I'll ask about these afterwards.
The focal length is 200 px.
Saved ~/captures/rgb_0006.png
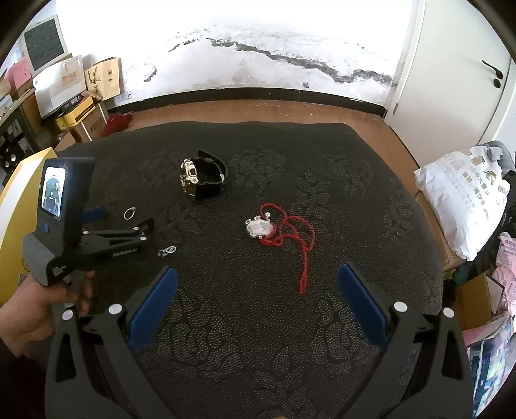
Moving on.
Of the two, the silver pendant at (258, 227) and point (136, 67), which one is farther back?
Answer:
point (136, 67)
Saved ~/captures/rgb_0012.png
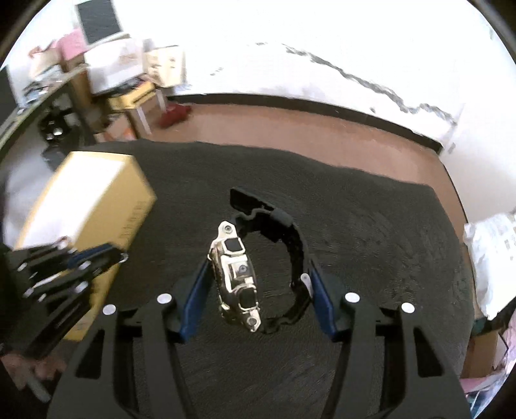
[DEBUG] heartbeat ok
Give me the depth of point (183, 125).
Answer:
approx. 1282 millimetres
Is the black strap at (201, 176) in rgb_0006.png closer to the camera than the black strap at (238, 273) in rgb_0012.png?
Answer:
no
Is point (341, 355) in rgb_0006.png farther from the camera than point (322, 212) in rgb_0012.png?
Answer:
no
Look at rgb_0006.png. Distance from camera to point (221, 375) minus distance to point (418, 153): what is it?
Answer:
approx. -907 millimetres
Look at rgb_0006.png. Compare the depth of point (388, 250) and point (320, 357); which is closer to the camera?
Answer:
point (320, 357)
